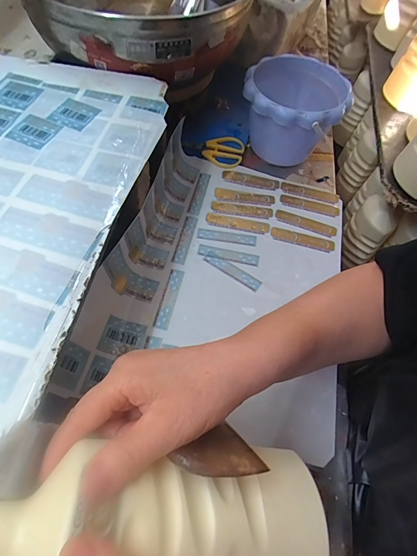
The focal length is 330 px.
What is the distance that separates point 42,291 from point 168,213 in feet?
0.81

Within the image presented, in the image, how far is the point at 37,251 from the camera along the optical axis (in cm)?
29.2

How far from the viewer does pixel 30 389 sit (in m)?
0.24

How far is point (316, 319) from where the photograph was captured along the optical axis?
266mm

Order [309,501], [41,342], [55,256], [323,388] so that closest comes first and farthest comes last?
[309,501], [41,342], [55,256], [323,388]

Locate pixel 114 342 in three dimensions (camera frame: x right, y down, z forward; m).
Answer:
(-0.108, 0.074, 0.382)

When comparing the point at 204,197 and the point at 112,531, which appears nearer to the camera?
the point at 112,531

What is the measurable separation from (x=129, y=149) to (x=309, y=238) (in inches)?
10.86

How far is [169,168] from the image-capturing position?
48.4 cm

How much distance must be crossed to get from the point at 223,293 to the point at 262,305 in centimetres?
5.2

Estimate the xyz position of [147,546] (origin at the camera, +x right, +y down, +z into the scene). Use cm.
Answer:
(-3.2, 14.3, 17.8)

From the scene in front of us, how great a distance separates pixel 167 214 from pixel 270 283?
0.584 ft

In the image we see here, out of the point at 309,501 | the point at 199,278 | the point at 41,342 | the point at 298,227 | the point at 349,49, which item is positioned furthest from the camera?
the point at 349,49

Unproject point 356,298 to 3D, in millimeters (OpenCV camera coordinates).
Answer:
(134, 18, 301)

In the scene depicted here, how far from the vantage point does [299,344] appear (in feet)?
0.79

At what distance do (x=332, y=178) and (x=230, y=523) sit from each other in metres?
0.51

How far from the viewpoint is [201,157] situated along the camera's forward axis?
53.7cm

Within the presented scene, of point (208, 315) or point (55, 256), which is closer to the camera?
point (55, 256)

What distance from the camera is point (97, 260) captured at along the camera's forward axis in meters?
0.29

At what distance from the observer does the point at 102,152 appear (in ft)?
1.15

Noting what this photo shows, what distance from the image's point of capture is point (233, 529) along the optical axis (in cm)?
19.7

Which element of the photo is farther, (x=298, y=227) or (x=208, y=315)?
(x=298, y=227)

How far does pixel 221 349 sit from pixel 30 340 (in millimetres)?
149
